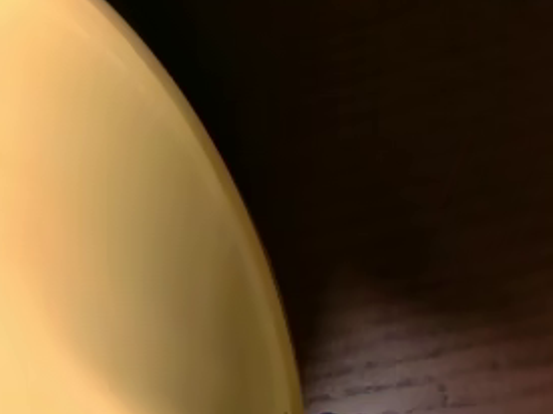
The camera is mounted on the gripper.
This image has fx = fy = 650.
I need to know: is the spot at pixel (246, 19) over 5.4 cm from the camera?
yes
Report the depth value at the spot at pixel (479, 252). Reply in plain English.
It's about 12.6 cm away.
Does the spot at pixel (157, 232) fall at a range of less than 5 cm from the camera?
no
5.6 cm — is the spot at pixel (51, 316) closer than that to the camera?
no
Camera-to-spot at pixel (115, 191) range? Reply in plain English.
Maybe 11.2 cm.
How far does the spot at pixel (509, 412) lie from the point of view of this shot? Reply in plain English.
Roughly 12.7 cm from the viewpoint.
